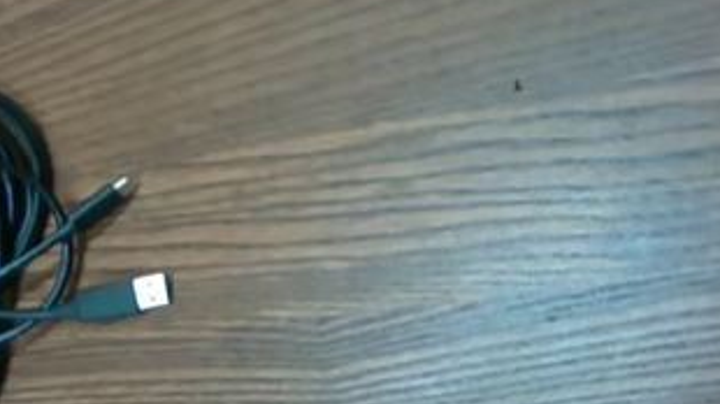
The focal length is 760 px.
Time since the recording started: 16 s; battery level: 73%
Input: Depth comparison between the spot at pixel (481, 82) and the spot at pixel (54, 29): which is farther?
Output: the spot at pixel (54, 29)
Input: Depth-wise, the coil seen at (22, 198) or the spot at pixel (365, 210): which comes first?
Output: the spot at pixel (365, 210)
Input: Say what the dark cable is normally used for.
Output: Charging devices or transferring data
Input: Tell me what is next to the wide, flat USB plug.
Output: The narrower plug is next to the wide USB plug.
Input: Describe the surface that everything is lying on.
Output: A brown wood-grain surface
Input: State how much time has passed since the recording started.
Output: 16 seconds have passed since the recording started.
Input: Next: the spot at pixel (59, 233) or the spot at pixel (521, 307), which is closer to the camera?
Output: the spot at pixel (521, 307)
